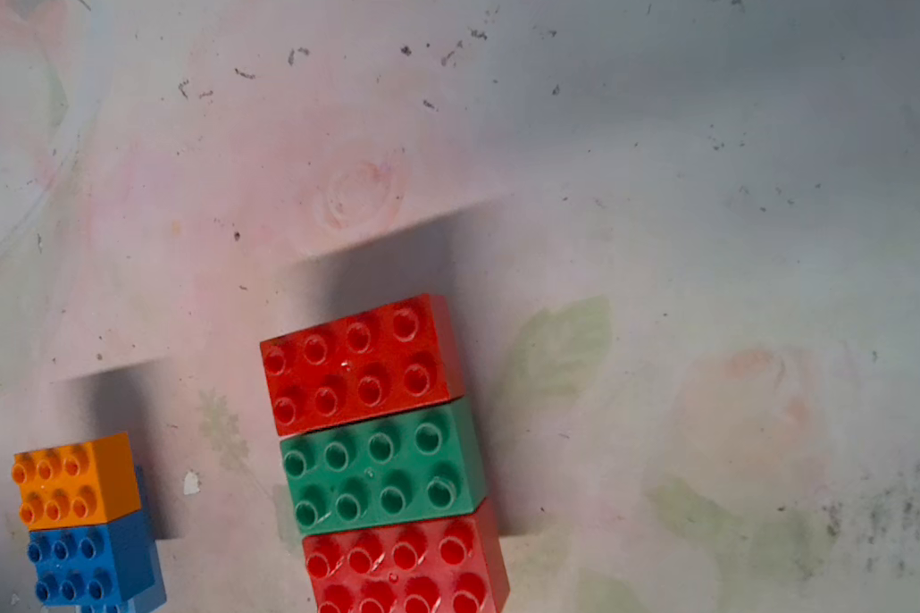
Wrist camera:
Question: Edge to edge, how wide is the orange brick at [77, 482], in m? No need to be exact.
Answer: It's about 0.03 meters across.

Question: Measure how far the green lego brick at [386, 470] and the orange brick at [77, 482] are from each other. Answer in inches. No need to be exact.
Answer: Just about 6 inches.

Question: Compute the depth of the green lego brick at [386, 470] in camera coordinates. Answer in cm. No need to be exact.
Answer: Maybe 19 centimeters.

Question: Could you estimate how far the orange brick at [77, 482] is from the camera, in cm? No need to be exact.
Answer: Its depth is about 25 centimeters.

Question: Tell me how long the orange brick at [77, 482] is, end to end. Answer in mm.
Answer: Probably 51 millimeters.

